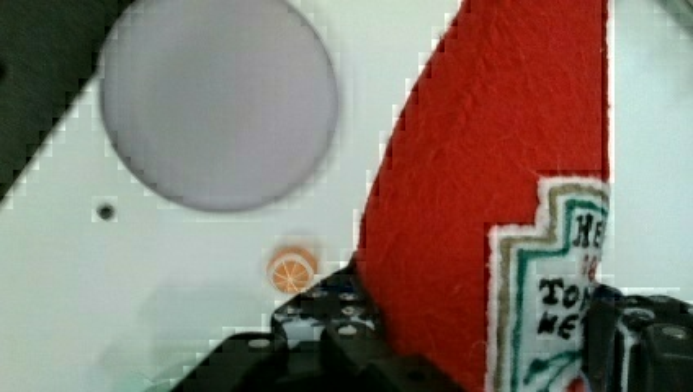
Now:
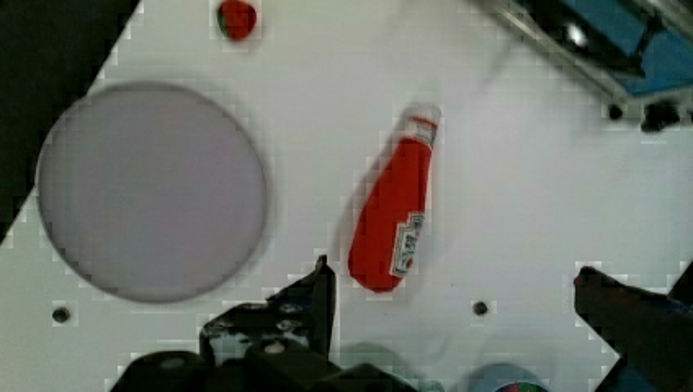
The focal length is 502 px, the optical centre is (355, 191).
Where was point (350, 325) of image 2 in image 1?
hidden
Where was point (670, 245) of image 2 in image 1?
hidden
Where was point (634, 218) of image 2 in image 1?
hidden
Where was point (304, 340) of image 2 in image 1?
on the gripper
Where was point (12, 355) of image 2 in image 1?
out of view
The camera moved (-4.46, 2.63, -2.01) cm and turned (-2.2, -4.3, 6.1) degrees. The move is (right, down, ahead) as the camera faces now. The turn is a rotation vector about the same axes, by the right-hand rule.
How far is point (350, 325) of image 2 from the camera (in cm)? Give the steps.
Match in image 1: hidden, so can't triangulate
Depth by eye ≈ 55.4 cm
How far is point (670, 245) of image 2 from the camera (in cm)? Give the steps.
Match in image 1: hidden, so can't triangulate
Depth by eye ≈ 55.4 cm
